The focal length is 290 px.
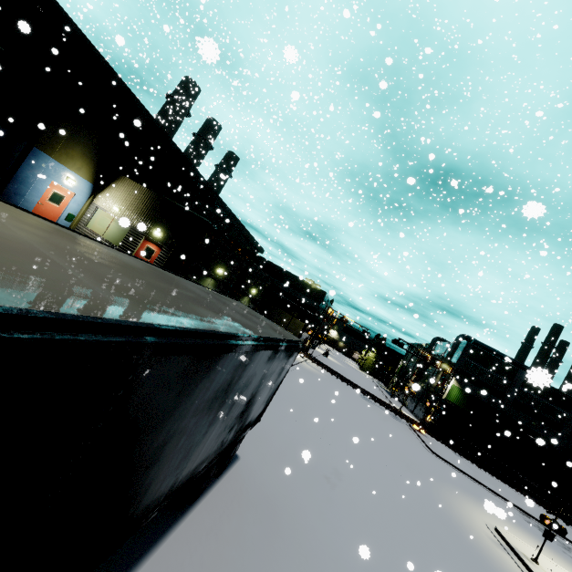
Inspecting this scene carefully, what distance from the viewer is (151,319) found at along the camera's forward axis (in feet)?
6.88

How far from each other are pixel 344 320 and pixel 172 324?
1904 inches

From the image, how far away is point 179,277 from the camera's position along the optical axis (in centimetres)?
612

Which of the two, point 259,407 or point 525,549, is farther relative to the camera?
point 525,549

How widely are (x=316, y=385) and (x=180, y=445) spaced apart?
25581mm

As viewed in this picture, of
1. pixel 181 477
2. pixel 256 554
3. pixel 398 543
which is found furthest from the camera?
pixel 398 543

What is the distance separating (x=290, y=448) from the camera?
11551mm

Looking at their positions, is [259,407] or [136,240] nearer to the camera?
[259,407]

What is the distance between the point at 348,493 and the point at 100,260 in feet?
38.6

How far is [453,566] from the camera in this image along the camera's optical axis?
995cm

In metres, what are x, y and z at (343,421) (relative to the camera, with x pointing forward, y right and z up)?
(20.32, 4.02, -9.53)

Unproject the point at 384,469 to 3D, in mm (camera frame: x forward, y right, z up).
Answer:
(15612, 5301, -9884)

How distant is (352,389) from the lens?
39795 millimetres

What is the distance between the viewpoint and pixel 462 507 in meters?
17.0

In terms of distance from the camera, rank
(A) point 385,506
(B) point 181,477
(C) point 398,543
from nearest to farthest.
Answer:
(B) point 181,477
(C) point 398,543
(A) point 385,506

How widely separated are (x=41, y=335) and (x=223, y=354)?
2126 mm

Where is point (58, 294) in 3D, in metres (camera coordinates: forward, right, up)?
(1.57, -1.22, -0.05)

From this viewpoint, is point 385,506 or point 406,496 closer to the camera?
point 385,506

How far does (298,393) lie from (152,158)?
16939mm

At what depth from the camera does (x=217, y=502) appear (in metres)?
6.68

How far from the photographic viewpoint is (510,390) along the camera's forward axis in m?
44.0

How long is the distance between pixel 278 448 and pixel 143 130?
67.0ft

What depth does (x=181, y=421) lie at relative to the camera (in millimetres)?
3174
